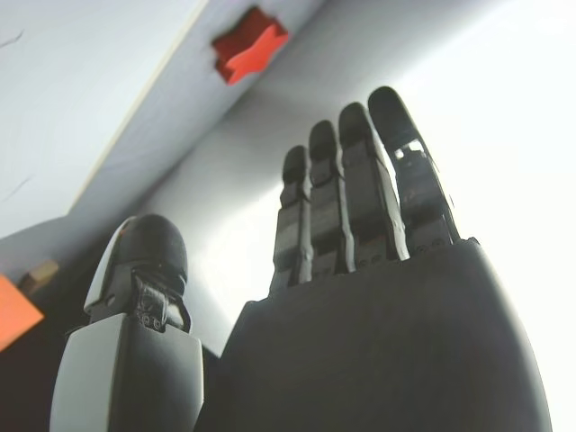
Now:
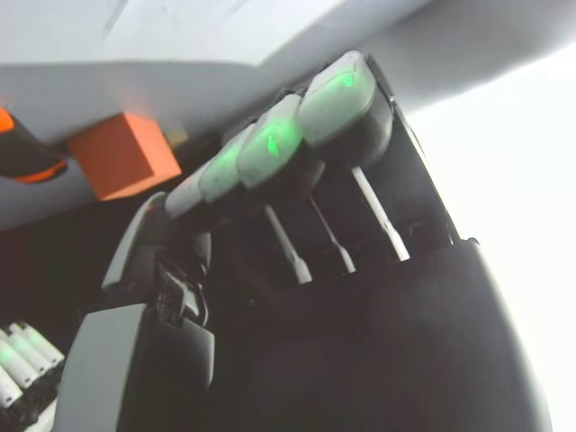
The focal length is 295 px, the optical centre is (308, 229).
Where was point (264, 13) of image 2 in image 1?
[16, 204]
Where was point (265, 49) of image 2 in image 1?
[66, 204]
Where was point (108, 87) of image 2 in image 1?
out of view
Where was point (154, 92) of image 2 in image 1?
out of view
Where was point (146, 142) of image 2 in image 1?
out of view
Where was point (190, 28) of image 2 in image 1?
out of view
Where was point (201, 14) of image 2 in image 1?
out of view
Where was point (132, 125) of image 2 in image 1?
out of view
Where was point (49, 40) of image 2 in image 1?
out of view
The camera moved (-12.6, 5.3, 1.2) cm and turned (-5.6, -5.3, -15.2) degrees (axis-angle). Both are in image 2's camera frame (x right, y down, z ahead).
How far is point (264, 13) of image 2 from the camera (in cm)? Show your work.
Same point in image 1: (16, 204)
Lens distortion: small
With the camera's turn undone = (16, 204) rotated by (5.6, 5.3, 15.2) degrees = (78, 110)
Disparity in x = 78 - 264 = -186 px
Pixels from centre = 78 - 308 = -230 px
Depth = (focal length * move right - pixels from centre * move ahead) / disparity = (295 * (-12.6) - (-230) * 1.2) / (-186) = (-3717 - (-276)) / (-186) = -3441 / (-186) = 18.5 cm
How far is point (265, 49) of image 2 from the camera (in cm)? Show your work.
Same point in image 1: (66, 204)
Lens distortion: small
With the camera's turn undone = (66, 204) rotated by (5.6, 5.3, 15.2) degrees = (121, 121)
Disparity in x = 121 - 265 = -144 px
Pixels from centre = 121 - 308 = -187 px
Depth = (focal length * move right - pixels from centre * move ahead) / disparity = (295 * (-12.6) - (-187) * 1.2) / (-144) = (-3717 - (-224.4)) / (-144) = -3492.6 / (-144) = 24.3 cm
